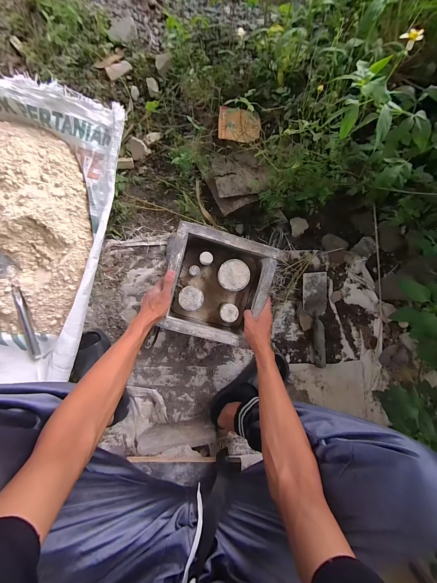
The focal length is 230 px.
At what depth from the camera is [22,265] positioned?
0.61 meters

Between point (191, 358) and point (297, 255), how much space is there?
0.43 metres

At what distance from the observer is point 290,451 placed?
0.35 m

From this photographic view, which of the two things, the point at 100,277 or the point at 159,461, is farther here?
the point at 100,277

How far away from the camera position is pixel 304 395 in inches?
26.78

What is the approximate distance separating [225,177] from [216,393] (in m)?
0.60

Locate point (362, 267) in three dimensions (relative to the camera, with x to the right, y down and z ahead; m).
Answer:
(0.414, -0.069, 0.665)

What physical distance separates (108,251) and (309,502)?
668mm

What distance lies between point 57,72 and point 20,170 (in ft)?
0.98

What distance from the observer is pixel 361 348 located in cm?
68.3

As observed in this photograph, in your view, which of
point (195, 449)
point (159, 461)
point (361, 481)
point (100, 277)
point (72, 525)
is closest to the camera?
point (72, 525)

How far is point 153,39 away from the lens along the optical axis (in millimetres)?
639

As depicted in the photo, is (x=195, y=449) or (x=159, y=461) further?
(x=195, y=449)

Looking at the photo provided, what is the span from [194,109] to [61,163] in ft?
1.27

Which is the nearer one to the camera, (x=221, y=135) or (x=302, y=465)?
(x=302, y=465)

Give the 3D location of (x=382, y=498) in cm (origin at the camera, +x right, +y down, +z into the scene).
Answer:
(20.6, 26.0, 29.1)

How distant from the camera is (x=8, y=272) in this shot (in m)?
0.59

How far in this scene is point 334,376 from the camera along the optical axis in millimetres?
679

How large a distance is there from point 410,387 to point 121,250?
916mm

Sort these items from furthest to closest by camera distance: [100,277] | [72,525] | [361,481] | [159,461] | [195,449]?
[100,277]
[195,449]
[159,461]
[361,481]
[72,525]

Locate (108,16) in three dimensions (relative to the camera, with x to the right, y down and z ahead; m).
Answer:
(-0.300, -0.746, 0.629)

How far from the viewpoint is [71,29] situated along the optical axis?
61.5 cm

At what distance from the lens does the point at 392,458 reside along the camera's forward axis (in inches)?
11.68
